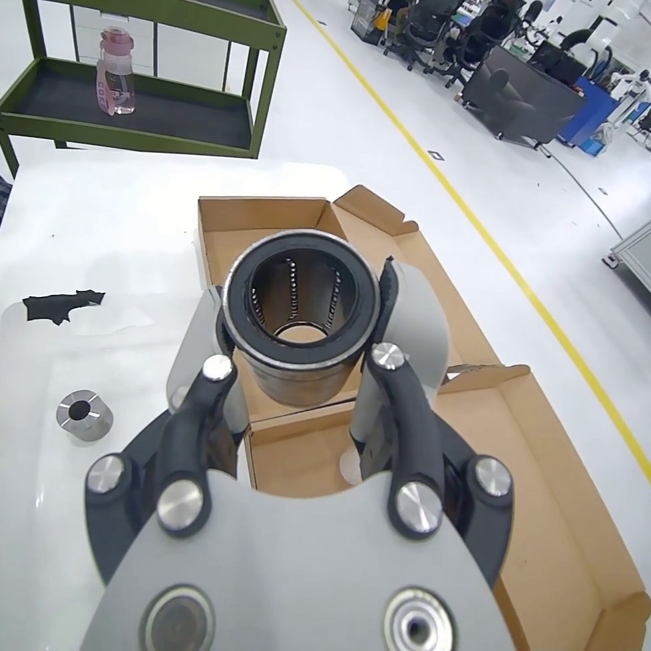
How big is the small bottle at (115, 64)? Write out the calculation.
True size ≈ 22.2 cm
Edge pixels: (115, 27), (115, 114)
Apparent size = 114 - 27 = 87 px
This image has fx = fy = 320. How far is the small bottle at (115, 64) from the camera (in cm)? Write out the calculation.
Distance = focal length × true size / apparent size = 320 × 22.2 / 87 = 81.7 cm
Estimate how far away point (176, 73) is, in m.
1.821
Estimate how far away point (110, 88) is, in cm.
88.6
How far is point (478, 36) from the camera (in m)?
3.305
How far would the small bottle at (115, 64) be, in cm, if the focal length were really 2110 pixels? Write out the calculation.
Distance = focal length × true size / apparent size = 2110 × 22.2 / 87 = 538.4 cm
